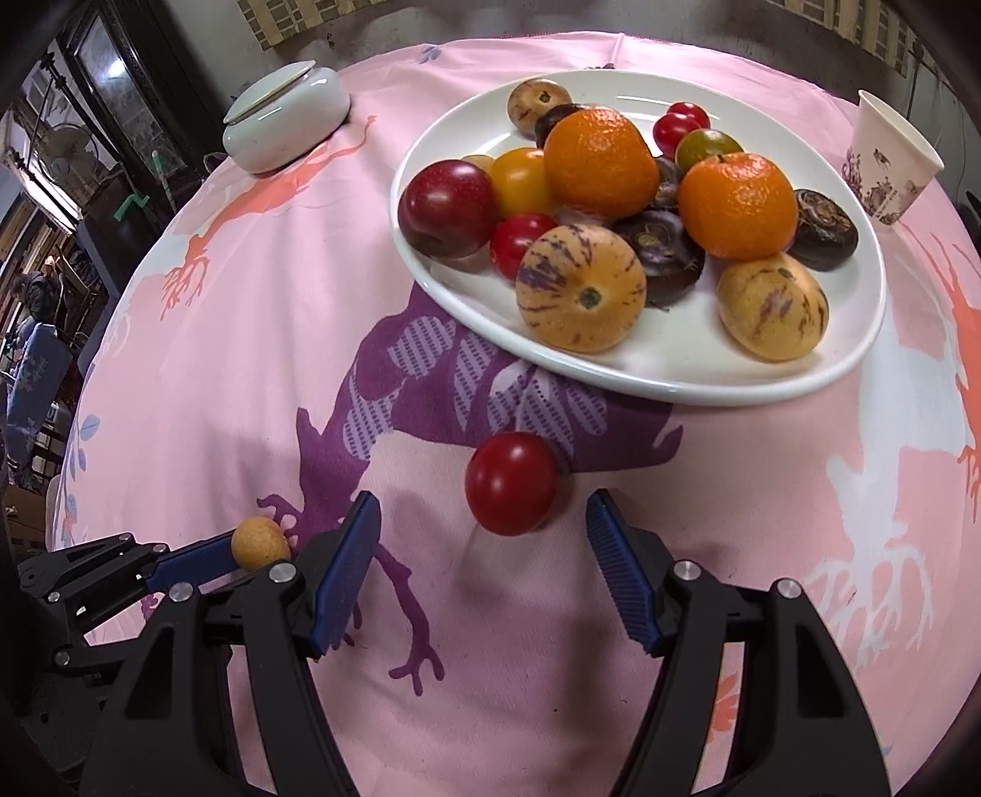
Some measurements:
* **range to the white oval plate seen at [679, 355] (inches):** 5.0
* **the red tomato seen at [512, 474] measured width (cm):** 2.8
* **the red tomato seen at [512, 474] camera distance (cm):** 10.9
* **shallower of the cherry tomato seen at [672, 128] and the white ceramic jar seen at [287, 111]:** cherry tomato
